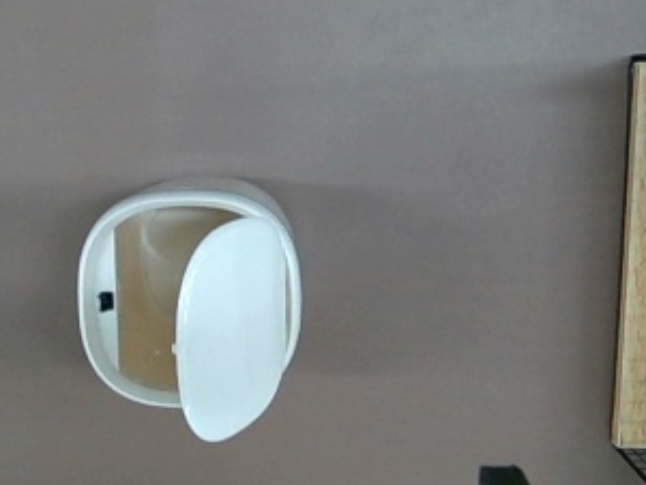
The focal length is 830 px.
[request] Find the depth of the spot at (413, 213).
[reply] roughly 62.6 centimeters
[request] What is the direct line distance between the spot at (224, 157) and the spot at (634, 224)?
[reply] roughly 30.6 centimeters
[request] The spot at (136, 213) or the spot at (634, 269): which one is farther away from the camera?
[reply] the spot at (634, 269)
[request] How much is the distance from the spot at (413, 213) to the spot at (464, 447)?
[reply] roughly 18.9 centimeters
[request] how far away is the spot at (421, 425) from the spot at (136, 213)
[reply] roughly 29.8 centimeters
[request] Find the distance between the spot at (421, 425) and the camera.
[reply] roughly 65.6 centimeters
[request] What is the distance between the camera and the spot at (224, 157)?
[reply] roughly 61.5 centimeters
